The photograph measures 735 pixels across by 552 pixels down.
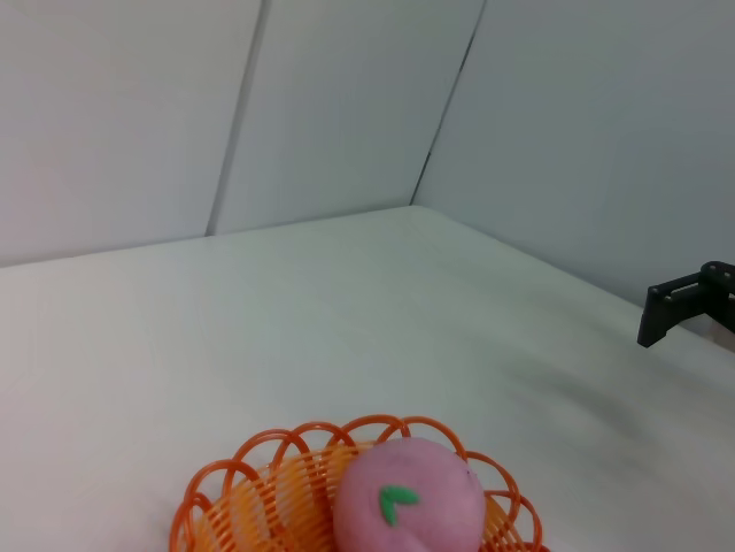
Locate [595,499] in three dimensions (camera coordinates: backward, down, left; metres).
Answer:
(-0.404, 0.126, -0.135)

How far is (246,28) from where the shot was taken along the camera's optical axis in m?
0.511

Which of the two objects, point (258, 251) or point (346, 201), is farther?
point (346, 201)

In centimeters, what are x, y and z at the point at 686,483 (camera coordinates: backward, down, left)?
(-45.2, 13.1, -20.9)

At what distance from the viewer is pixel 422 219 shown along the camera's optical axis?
83.8cm

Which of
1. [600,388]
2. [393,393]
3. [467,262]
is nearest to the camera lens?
[393,393]

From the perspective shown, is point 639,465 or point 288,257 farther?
point 288,257

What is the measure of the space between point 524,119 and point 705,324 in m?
0.308

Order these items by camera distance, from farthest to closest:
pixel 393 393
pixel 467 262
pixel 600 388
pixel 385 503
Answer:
pixel 467 262 → pixel 600 388 → pixel 393 393 → pixel 385 503

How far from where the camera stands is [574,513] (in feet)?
1.265

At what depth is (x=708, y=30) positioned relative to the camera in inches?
28.64

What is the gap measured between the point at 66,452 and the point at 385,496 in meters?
0.142

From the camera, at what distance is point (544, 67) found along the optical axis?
807 millimetres

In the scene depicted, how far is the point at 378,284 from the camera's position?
60.0 centimetres

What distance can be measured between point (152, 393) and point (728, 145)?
25.57 inches

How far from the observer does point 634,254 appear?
2.627 ft

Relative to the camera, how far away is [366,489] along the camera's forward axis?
0.286 meters

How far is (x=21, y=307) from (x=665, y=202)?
65.5 cm

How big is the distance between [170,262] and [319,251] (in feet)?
0.514

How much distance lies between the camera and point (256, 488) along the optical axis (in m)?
0.287

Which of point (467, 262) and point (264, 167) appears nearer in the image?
point (264, 167)

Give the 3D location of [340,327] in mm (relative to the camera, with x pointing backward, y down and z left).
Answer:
(-503, 35, 14)

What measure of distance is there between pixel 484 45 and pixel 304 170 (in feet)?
1.039
